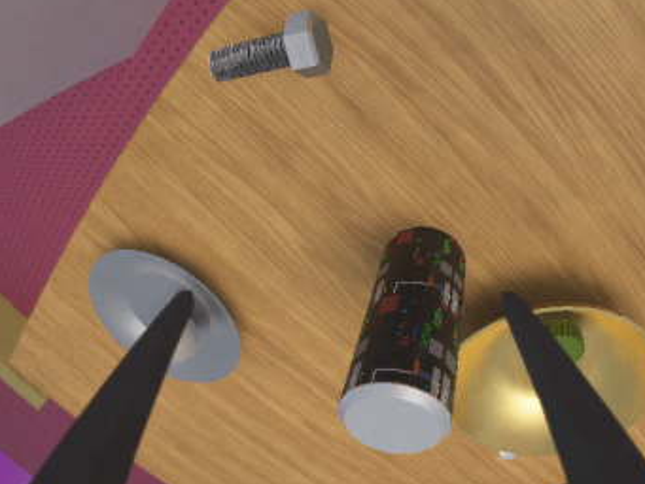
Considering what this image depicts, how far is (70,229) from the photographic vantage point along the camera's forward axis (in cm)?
156.0

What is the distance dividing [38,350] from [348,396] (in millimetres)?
496

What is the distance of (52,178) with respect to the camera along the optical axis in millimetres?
1455

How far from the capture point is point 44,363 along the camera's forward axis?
0.567 meters

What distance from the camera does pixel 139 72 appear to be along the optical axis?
116.5 centimetres

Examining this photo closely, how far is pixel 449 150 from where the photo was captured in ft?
0.917

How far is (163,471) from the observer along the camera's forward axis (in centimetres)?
64.2

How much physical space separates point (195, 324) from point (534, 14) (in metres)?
0.344

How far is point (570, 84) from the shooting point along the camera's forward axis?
0.780 feet

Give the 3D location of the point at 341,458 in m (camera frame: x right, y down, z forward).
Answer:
(0.018, 0.222, 0.491)

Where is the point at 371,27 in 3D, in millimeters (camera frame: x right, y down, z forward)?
(25, -113, 252)

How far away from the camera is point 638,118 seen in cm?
23.5
